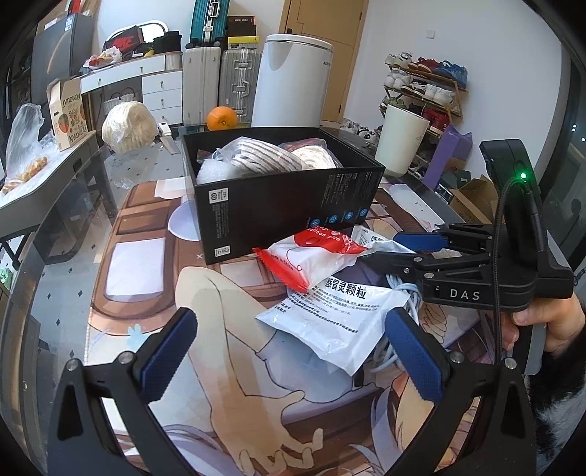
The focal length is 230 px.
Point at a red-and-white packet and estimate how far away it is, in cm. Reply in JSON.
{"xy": [302, 260], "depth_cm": 14.9}
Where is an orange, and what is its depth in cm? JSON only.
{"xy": [222, 118], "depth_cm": 36.7}
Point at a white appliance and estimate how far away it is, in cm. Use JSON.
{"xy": [293, 75], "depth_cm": 31.3}
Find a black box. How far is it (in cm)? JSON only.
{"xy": [241, 214], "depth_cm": 15.6}
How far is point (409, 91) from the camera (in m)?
1.20
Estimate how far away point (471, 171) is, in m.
1.14
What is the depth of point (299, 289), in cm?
14.5
